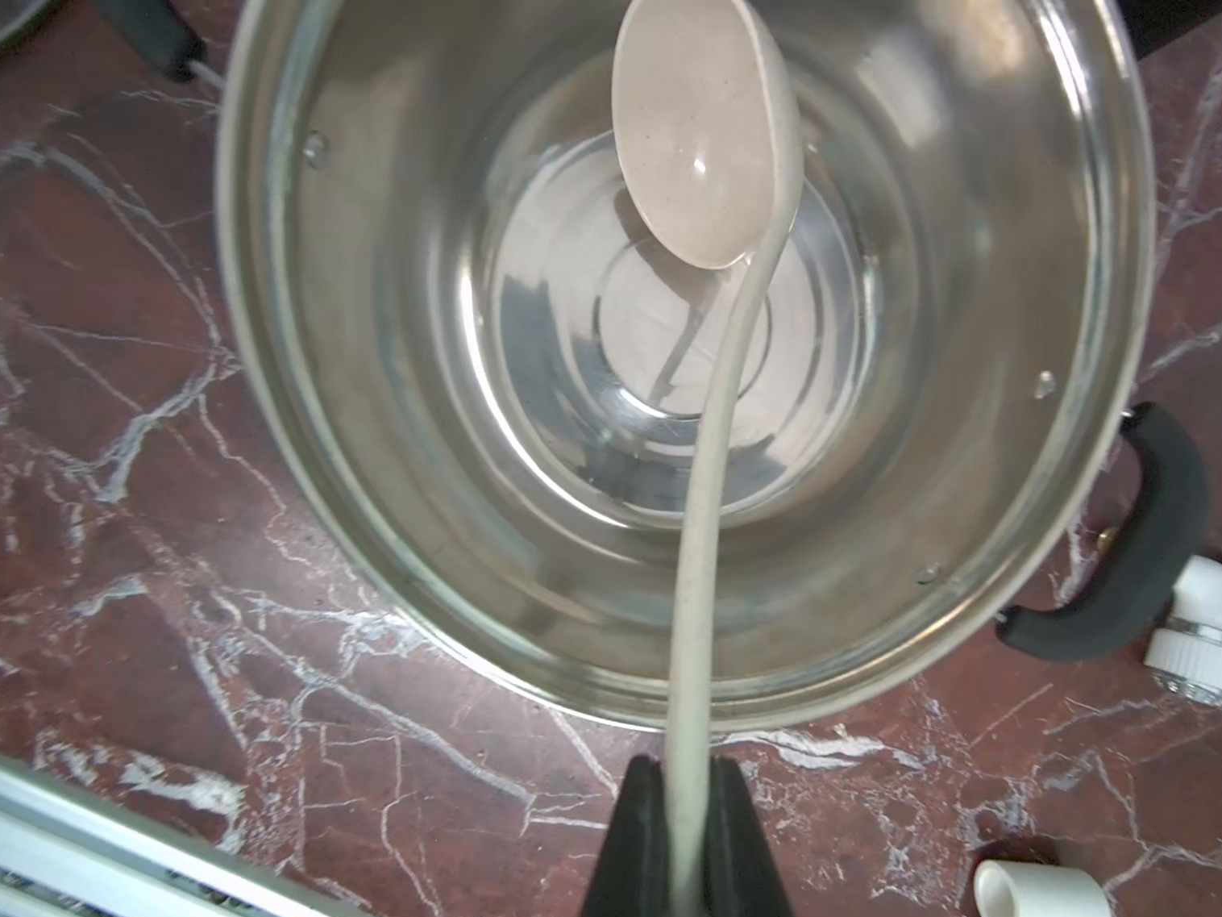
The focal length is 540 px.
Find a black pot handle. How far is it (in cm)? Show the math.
Location: (1073, 633)
Edges: (1051, 660), (1190, 438)
Apparent size = sqrt((1190 - 1051)^2 + (660 - 438)^2) = 262 px
Real size ≈ 7.9 cm
Distance from the camera = focal length * real size / apparent size = 540 * 7.9 / 262 = 16.3 cm
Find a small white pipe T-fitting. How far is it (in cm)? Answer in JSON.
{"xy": [1046, 912], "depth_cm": 29.3}
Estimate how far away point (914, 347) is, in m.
0.240
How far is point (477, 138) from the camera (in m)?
0.216
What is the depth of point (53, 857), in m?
0.256
